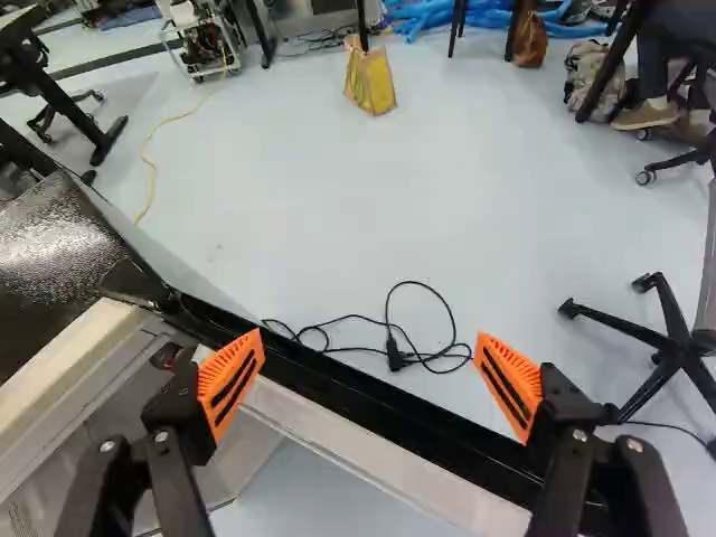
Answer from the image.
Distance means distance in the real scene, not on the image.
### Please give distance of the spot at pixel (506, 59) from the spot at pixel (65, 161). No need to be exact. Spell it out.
eleven feet

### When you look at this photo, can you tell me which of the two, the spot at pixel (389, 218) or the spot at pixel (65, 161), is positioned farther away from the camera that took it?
the spot at pixel (65, 161)

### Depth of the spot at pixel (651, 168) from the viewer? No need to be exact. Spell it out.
four feet

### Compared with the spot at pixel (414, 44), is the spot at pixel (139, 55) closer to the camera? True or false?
false

